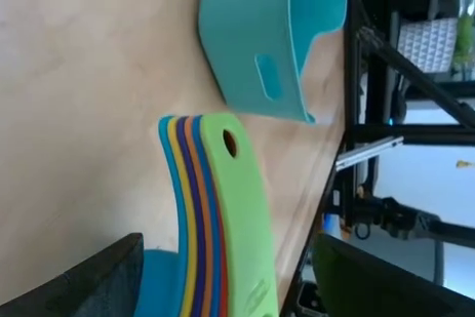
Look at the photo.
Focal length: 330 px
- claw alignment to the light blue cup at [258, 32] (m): right: 0.02 / up: 0.07
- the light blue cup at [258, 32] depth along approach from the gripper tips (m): 0.10
